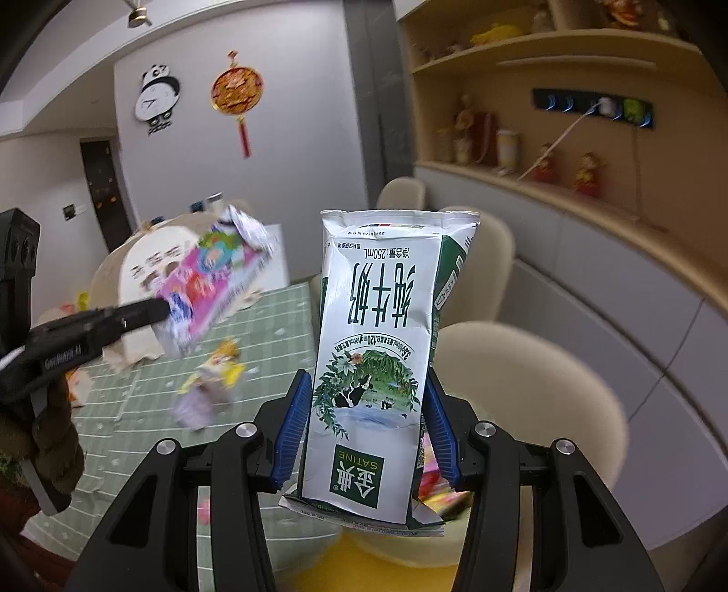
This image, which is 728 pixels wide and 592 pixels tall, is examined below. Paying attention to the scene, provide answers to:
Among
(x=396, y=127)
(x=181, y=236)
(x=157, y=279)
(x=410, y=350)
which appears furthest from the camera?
(x=396, y=127)

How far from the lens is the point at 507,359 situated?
324 millimetres

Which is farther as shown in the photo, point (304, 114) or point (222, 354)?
point (304, 114)

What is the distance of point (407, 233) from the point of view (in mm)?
124

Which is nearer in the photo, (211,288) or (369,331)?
(369,331)

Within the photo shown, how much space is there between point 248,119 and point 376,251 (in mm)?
2065

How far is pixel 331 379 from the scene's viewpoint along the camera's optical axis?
11.3 centimetres

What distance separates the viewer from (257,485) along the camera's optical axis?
0.203ft

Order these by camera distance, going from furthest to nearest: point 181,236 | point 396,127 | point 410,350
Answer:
point 396,127 → point 181,236 → point 410,350

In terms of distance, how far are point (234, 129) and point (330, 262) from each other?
2.06 metres

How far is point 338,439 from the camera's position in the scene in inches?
4.06

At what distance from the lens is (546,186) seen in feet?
2.29

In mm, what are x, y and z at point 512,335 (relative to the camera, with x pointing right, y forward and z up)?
(193, 330, -38)

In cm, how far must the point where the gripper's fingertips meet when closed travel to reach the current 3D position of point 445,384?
28.7

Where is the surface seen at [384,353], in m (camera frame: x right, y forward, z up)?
(0.008, 0.110, -0.019)

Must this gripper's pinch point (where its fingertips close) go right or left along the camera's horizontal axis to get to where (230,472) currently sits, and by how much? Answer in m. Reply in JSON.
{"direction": "left", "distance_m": 0.035}

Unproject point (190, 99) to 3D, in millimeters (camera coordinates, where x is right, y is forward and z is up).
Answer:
(-1218, 1289, 1449)

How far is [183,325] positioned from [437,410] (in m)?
0.17

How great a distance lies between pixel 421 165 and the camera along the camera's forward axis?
1151 millimetres

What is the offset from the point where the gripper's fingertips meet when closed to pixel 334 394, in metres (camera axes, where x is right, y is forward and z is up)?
(-0.013, -0.019, 0.001)

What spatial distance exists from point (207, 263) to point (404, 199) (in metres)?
1.15

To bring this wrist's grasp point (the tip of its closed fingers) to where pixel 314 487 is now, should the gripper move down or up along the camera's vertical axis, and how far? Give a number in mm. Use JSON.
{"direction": "down", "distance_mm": 37}

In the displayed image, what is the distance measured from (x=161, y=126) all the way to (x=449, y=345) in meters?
2.28

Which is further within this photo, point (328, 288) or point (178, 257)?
point (178, 257)

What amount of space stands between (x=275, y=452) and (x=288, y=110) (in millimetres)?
2130

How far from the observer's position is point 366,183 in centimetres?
198.5

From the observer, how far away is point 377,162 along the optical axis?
1647 mm
